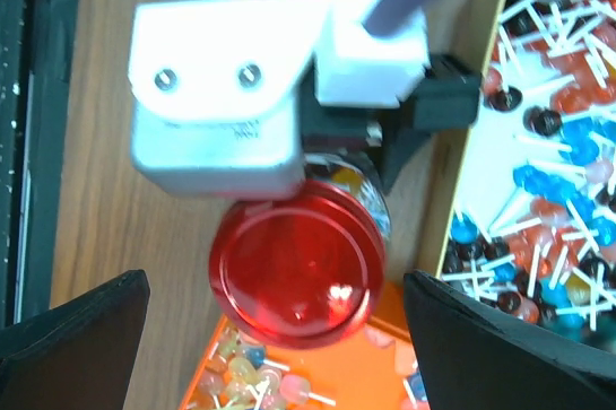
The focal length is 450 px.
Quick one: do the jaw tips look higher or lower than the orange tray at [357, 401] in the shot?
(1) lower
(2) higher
2
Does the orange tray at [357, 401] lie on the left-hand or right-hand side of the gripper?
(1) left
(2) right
2
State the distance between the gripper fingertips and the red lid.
9 millimetres
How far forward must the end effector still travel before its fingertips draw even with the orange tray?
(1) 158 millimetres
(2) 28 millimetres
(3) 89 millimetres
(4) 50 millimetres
2
